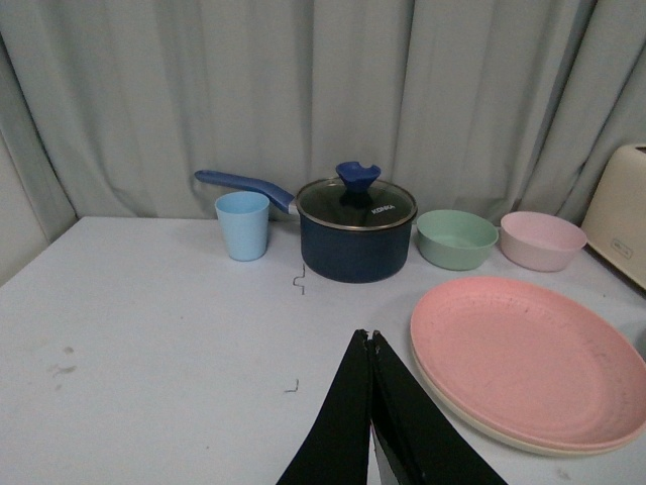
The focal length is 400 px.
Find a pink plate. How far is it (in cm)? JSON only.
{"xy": [523, 363], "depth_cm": 42.5}
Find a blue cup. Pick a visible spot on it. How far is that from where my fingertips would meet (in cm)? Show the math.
Where the fingertips would meet: at (358, 333), depth ≈ 10.2 cm
Blue cup: at (247, 234), depth ≈ 56.9 cm
Forward = object depth - fingertip depth = 56.9 - 10.2 = 46.7 cm
Right of the fingertips ≈ -11.4 cm
Down from the fingertips ≈ -4.0 cm
Distance = sqrt(forward^2 + right^2 + down^2) = sqrt(46.7^2 + (-11.4)^2 + (-4.0)^2) = 48.2 cm
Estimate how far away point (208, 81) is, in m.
0.554
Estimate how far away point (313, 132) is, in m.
0.594
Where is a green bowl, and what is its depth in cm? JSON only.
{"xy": [451, 227], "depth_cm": 65.1}
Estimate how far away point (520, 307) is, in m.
0.493
